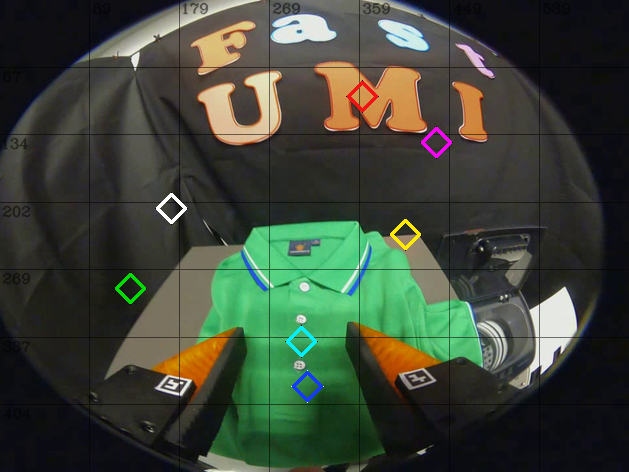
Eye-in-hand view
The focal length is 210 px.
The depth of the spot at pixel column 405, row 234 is 93 cm.
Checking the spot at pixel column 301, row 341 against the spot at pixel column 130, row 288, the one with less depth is the spot at pixel column 301, row 341.
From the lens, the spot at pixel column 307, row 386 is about 12 cm away.
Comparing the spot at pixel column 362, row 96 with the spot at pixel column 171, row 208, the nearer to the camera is the spot at pixel column 362, row 96.
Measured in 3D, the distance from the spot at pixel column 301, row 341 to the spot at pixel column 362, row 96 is 82 cm.
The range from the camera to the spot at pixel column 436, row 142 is 65 cm.
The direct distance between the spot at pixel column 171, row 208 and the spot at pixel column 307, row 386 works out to 98 cm.
